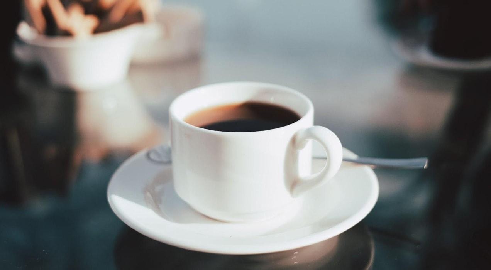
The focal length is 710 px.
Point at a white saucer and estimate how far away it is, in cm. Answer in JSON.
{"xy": [209, 234], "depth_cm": 36.7}
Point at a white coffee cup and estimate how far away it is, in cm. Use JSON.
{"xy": [247, 154], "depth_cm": 35.8}
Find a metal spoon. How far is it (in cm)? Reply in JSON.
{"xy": [386, 163], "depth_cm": 40.5}
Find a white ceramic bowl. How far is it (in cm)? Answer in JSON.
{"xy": [82, 56], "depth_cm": 55.6}
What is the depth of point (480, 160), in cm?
46.7
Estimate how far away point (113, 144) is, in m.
0.495
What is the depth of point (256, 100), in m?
0.421
